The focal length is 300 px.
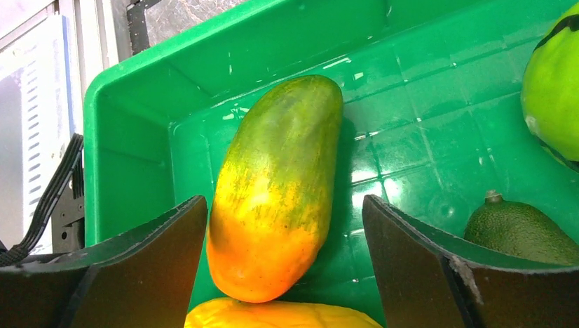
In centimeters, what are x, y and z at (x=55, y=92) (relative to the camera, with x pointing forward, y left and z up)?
(29.3, 23.1, 7.0)

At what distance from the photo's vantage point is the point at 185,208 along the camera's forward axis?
0.121 m

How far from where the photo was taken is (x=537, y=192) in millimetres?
145

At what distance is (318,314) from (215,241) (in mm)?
59

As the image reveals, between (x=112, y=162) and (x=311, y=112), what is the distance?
0.124 m

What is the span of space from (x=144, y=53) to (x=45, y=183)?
0.615 ft

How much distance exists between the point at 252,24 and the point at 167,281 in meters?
0.128

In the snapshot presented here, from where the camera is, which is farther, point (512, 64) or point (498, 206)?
point (512, 64)

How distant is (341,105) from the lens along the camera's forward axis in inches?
6.23

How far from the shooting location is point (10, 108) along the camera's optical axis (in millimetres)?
316

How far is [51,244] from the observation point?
0.238 m

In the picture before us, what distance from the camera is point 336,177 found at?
18.1 centimetres

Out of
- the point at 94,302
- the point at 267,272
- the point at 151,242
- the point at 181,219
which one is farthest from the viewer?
the point at 267,272

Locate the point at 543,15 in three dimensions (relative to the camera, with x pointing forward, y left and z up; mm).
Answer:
(160, -134, 79)

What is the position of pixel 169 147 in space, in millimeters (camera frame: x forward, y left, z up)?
(228, 91, 12)

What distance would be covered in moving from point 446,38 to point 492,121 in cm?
5.5

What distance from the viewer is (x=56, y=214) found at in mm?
242

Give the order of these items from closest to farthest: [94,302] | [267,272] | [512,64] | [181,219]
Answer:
1. [94,302]
2. [181,219]
3. [267,272]
4. [512,64]

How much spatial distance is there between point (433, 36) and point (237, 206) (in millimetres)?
149

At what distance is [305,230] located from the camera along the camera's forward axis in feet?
0.454

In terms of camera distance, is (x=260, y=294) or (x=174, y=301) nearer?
(x=174, y=301)

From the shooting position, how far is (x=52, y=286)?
0.168ft
